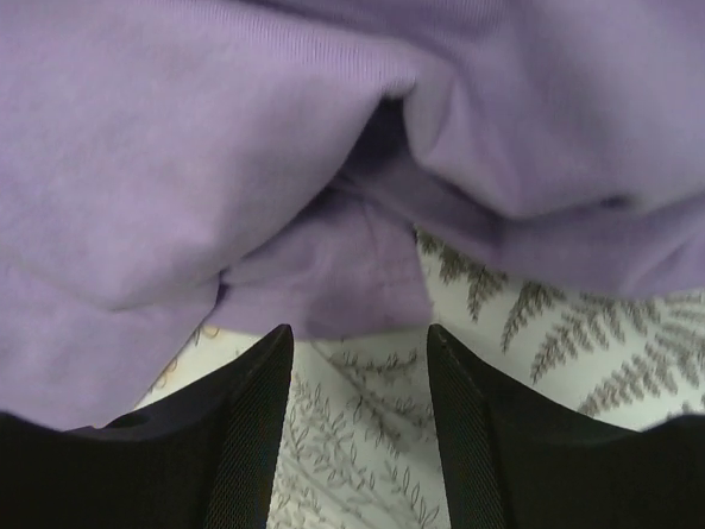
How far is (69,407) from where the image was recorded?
0.668ft

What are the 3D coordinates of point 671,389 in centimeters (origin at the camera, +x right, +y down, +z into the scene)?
(8.9, 3.5, 12.6)

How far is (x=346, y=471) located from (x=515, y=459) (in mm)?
121

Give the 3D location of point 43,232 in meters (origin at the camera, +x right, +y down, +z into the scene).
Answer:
(-0.082, -0.008, 0.125)

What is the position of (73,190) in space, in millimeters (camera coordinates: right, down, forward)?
(-71, -19, 119)

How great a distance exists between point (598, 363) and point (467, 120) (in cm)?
8.2

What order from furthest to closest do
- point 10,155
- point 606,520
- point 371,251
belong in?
point 371,251 > point 10,155 > point 606,520

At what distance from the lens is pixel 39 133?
0.11 m

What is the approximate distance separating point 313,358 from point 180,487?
0.367 feet

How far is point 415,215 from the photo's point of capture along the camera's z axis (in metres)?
0.14

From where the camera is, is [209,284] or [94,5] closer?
[94,5]

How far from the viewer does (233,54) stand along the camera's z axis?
92mm

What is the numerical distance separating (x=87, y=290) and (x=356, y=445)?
3.99 inches

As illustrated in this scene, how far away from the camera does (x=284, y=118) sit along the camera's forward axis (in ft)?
0.32

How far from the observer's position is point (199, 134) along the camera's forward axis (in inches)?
4.05

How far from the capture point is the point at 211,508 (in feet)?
0.23

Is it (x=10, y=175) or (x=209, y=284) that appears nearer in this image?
(x=10, y=175)

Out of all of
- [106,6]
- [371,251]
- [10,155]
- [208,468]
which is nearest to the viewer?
[208,468]

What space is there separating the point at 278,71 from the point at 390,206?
0.06 meters

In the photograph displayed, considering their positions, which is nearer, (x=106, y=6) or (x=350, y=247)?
(x=106, y=6)

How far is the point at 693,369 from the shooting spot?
123 mm

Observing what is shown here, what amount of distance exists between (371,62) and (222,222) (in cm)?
5.1

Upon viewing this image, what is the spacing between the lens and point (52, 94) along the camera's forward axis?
0.355 ft
